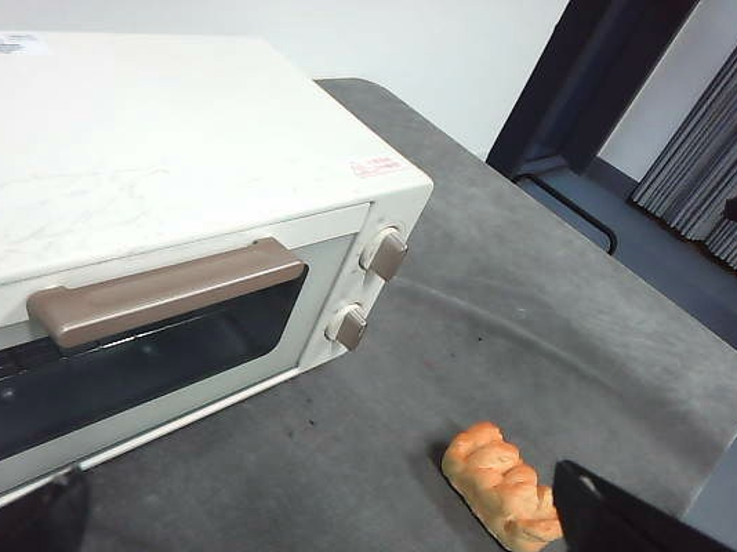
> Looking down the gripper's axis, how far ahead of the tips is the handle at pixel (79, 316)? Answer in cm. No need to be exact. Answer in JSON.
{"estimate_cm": 14}
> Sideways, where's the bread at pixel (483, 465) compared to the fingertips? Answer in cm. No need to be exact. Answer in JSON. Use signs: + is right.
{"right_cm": 12}
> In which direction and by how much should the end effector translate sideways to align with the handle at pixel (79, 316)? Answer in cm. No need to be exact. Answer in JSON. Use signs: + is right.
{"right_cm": -10}
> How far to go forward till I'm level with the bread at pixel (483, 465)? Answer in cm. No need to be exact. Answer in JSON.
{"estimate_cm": 32}
